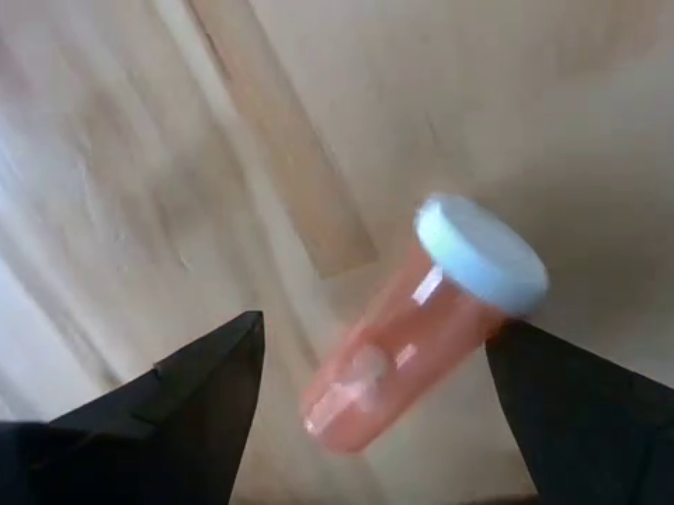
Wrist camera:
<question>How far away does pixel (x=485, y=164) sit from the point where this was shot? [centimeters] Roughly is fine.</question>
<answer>11</answer>
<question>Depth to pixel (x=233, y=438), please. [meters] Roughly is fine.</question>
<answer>0.08</answer>
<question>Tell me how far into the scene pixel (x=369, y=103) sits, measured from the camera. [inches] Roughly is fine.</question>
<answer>4</answer>
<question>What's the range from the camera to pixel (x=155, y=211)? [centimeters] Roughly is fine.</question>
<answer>13</answer>
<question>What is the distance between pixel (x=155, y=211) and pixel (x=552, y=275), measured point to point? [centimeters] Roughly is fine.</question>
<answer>11</answer>
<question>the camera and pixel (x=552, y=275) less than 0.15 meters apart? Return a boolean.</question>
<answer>true</answer>
